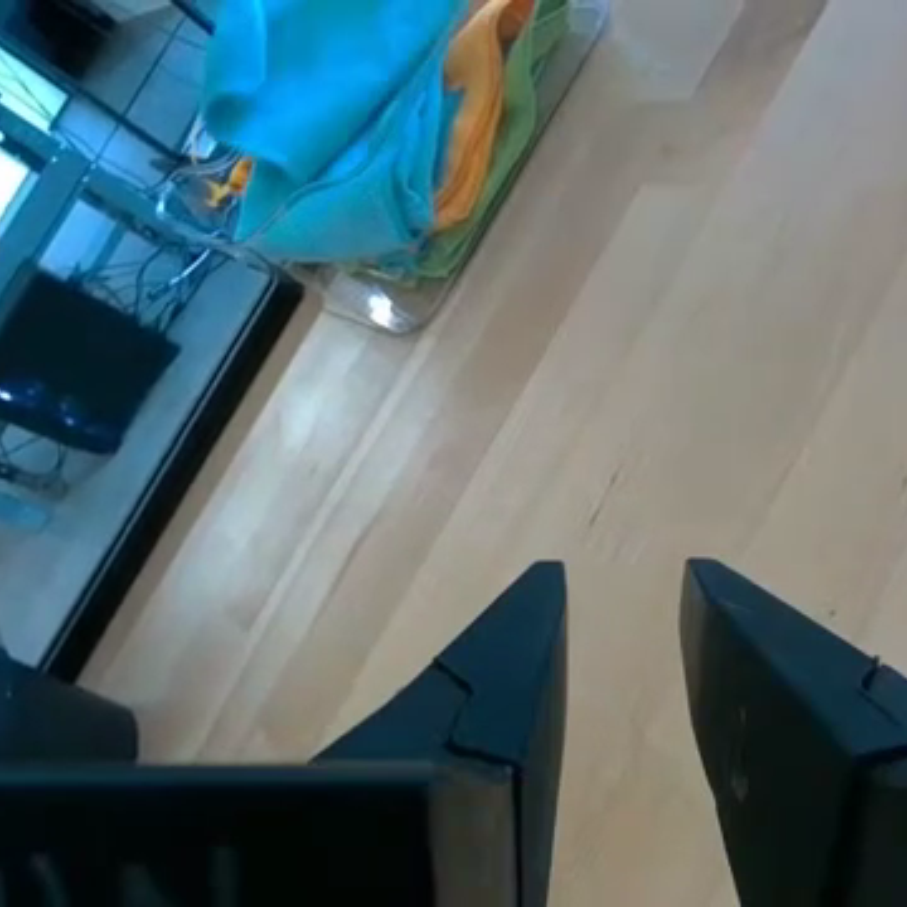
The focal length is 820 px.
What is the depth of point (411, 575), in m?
0.379
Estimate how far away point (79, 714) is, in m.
0.437
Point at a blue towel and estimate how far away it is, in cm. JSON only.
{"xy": [323, 79], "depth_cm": 42.4}
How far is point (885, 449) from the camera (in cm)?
26.5
